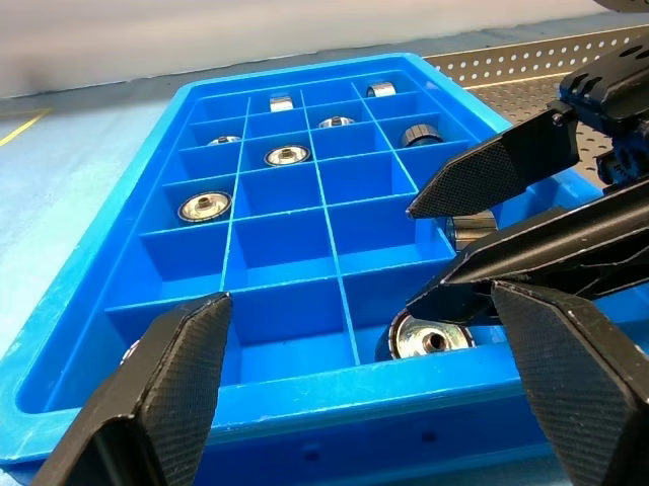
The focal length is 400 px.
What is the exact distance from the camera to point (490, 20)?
64.0 cm

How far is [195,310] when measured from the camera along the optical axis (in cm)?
8.7

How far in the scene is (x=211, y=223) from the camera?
0.675ft

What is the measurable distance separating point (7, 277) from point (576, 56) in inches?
22.46

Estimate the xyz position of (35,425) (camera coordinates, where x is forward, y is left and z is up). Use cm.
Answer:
(10.6, 7.8, -4.9)

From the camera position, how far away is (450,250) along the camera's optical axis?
171 millimetres

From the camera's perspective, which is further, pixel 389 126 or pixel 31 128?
pixel 31 128

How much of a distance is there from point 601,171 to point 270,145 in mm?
205

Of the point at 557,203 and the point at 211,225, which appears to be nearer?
the point at 557,203

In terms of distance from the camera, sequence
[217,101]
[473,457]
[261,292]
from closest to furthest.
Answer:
[473,457] < [261,292] < [217,101]

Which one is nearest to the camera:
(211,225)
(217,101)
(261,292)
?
(261,292)

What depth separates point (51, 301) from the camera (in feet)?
0.470

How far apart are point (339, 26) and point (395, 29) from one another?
92mm

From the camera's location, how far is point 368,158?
9.87 inches

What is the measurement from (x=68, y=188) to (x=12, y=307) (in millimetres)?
147

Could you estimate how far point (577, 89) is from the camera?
14.4 cm

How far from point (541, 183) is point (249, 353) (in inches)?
5.94

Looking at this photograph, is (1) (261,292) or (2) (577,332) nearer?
(2) (577,332)

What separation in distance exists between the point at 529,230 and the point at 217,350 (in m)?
0.086

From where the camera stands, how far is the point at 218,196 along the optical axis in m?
0.244

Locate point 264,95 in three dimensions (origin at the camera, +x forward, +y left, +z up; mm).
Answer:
(361, 56, 134)

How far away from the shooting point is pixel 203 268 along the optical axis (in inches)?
8.59

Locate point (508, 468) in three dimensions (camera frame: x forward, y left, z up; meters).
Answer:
(0.137, -0.063, -0.078)
